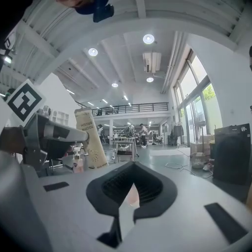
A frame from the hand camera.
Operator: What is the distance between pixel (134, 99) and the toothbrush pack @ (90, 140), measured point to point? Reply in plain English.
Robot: I get 6.76m.
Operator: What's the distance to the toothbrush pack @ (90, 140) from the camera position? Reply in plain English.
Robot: 0.19m or so.
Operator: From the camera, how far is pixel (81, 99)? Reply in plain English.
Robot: Roughly 7.77m from the viewpoint.
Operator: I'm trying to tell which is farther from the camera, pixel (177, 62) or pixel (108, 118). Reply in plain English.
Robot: Pixel (108, 118) is further away.
